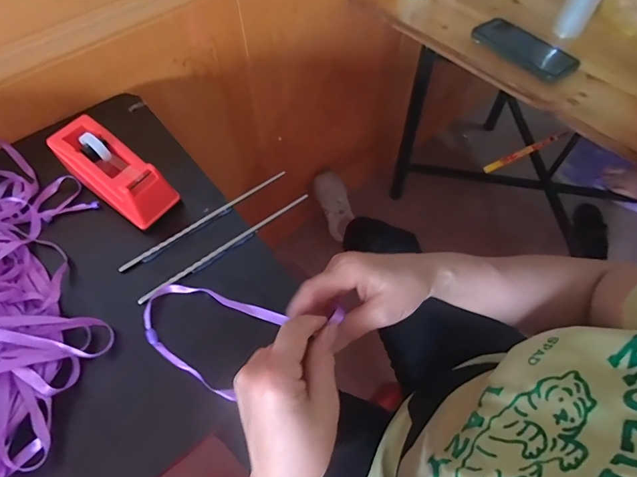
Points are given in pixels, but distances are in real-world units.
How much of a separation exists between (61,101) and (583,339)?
0.700 metres

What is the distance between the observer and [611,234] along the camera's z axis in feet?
4.546

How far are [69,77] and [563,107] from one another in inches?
28.73

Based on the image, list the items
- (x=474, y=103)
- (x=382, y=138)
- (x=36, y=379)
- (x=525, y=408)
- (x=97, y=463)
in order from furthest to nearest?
(x=474, y=103) > (x=382, y=138) > (x=97, y=463) > (x=36, y=379) > (x=525, y=408)

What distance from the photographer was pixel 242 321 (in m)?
0.410

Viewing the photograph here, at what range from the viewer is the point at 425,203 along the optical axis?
1.389 m

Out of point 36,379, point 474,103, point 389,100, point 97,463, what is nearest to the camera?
point 36,379

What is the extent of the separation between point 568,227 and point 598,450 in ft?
4.281

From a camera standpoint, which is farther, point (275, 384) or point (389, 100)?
point (389, 100)

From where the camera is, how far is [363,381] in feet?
3.525

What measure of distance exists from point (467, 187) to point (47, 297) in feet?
4.020

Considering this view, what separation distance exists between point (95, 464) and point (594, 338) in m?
0.453

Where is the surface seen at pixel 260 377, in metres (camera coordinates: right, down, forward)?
(-0.039, 0.092, 0.262)

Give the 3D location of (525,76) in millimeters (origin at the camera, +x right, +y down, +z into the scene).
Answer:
(325, -255, 627)

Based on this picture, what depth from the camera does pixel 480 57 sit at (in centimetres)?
64.5

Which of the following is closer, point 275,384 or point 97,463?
point 275,384

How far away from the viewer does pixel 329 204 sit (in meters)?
1.184

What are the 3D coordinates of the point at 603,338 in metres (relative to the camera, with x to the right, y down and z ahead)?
(0.201, 0.070, 0.287)

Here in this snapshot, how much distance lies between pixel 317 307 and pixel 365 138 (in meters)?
0.975

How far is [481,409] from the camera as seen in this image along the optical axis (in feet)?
1.089

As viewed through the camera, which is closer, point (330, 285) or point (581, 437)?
point (581, 437)

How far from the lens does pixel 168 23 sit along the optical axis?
2.003ft

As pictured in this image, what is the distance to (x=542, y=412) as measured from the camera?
11.04 inches
